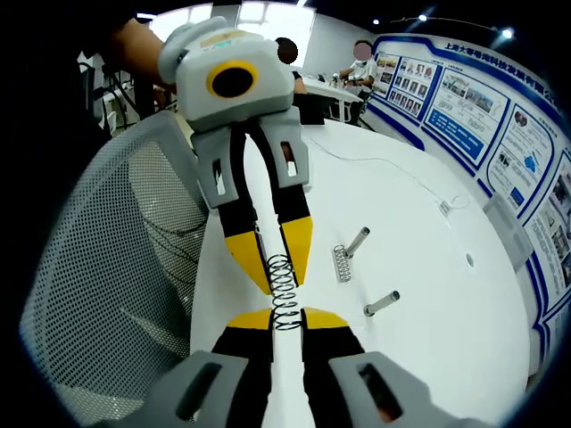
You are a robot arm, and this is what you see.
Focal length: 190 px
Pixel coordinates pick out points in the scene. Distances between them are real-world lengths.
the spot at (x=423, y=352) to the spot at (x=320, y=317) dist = 0.239 meters
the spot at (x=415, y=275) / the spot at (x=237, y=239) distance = 0.292 meters
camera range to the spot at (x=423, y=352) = 0.167 meters
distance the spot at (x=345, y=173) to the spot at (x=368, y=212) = 0.126 meters
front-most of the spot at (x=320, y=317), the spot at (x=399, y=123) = the spot at (x=320, y=317)
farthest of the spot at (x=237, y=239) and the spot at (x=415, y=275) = the spot at (x=415, y=275)
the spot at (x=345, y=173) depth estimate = 0.419 meters
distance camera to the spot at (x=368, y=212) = 0.340 meters
